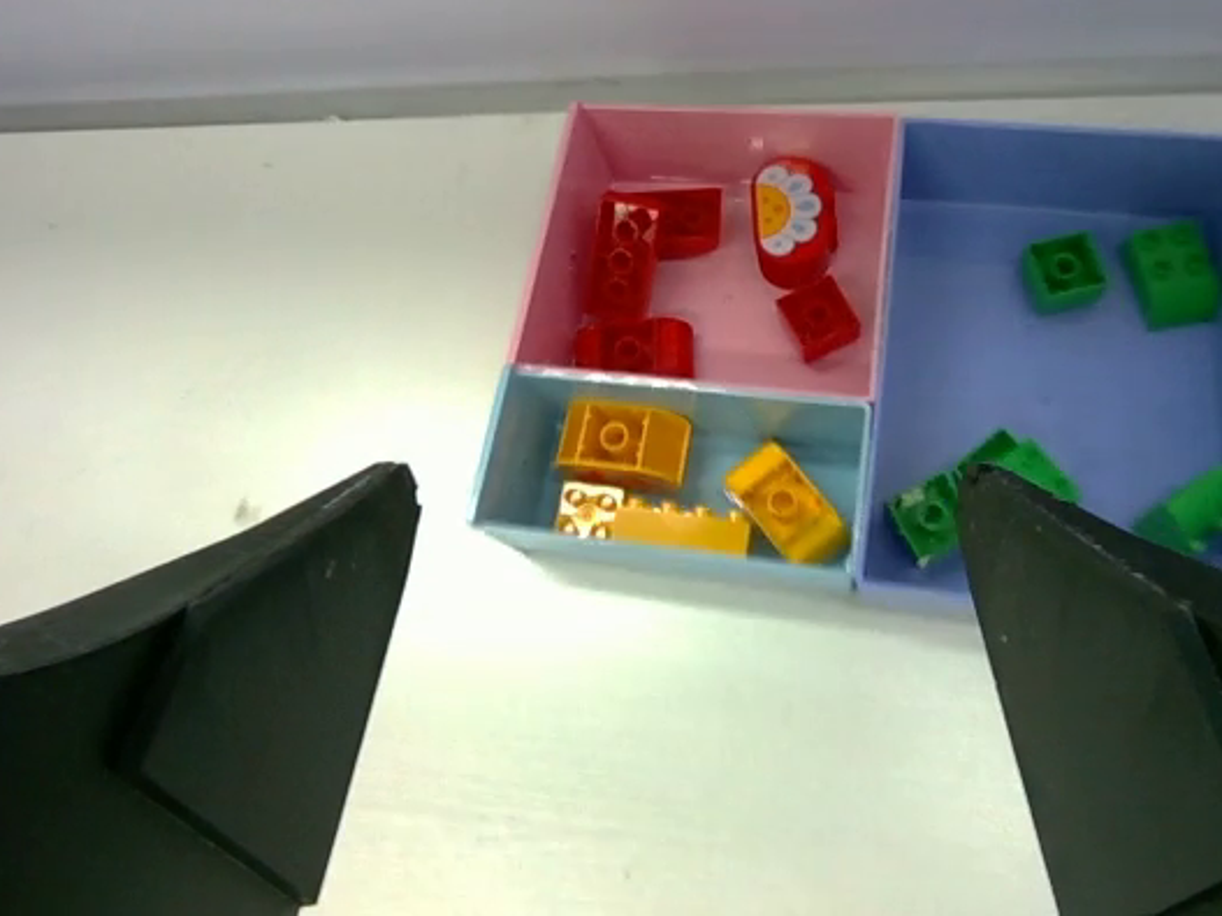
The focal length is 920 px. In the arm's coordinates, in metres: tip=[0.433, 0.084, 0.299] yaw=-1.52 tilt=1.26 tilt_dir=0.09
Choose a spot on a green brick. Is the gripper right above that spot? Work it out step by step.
Green brick: at (1169, 265)
Going straight down, the gripper lands at: (782, 652)
Gap right in the image ≈ 0.195 m
Gap up in the image ≈ 0.171 m
Image right, in the arm's axes = (cos(yaw), sin(yaw)) = (cos(-1.52), sin(-1.52)) = (0.051, -0.999)
Image up, in the arm's axes = (-sin(yaw), cos(yaw)) = (0.999, 0.051)
Move = gap right * image right + gap up * image up = 0.195 * (0.051, -0.999) + 0.171 * (0.999, 0.051) = (0.181, -0.186) m
Target = tip + move = (0.433, 0.084) + (0.181, -0.186) = (0.614, -0.102) m
Distance to move = sqrt(0.181^2 + (-0.186)^2) = 0.260 m
Lined up (within 0.02 m)? 0.260 >= 0.02, so no
